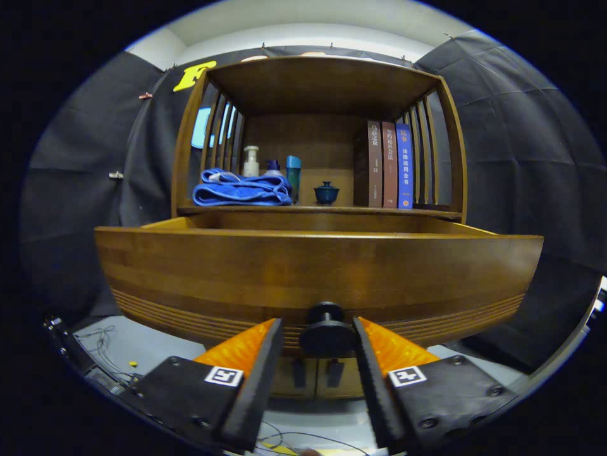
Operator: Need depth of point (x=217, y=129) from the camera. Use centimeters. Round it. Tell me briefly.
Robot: Somewhere near 45 cm.
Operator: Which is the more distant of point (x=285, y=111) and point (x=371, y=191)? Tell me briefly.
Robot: Point (x=285, y=111).
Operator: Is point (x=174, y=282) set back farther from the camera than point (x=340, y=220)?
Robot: No
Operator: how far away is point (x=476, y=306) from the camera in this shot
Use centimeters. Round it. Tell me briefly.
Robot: Close to 16 cm.
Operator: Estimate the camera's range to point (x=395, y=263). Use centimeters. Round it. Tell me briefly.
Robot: Roughly 16 cm.
